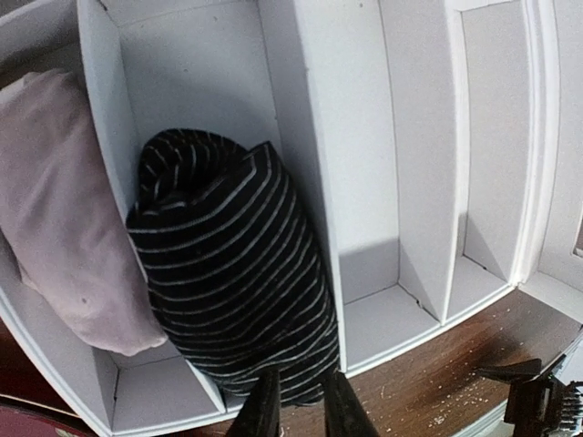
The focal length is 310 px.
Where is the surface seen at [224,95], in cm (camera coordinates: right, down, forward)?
(-3.0, -5.3, 11.3)

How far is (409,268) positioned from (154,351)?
0.15 meters

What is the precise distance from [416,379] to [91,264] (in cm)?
27.1

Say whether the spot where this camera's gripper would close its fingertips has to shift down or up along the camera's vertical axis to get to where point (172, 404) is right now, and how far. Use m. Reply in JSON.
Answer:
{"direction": "down", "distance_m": 0.031}

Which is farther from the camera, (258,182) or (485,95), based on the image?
(485,95)

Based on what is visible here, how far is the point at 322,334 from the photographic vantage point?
104mm

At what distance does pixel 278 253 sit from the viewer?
90 mm

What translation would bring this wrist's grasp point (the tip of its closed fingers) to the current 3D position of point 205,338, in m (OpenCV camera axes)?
(-0.030, -0.018, -0.006)

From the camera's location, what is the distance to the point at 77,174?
0.07 metres

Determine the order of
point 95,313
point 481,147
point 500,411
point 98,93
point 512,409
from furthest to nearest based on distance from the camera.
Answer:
point 500,411 → point 512,409 → point 481,147 → point 95,313 → point 98,93

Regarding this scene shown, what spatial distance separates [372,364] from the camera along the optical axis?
0.13m

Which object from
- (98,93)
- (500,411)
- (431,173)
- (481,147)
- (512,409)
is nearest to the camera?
(98,93)

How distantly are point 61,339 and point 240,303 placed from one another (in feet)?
0.28

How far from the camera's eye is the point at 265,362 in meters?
0.10

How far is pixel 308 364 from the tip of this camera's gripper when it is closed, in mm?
10

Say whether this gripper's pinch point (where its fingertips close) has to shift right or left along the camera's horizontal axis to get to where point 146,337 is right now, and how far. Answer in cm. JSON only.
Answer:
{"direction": "left", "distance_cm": 5.1}

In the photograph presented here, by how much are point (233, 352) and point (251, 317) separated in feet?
0.05

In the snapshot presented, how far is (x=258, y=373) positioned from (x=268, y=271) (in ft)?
0.13

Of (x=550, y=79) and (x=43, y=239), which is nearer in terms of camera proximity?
(x=43, y=239)

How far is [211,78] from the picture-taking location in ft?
0.36

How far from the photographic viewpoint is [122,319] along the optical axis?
0.282 ft

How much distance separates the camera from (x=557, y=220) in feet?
0.47

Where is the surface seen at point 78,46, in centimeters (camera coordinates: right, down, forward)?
(-8.8, -7.2, 8.5)

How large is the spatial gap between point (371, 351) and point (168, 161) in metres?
0.12

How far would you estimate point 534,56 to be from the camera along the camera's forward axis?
104 millimetres

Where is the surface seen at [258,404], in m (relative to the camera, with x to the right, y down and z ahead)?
(-0.011, 0.047, 0.072)

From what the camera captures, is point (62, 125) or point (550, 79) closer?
point (62, 125)
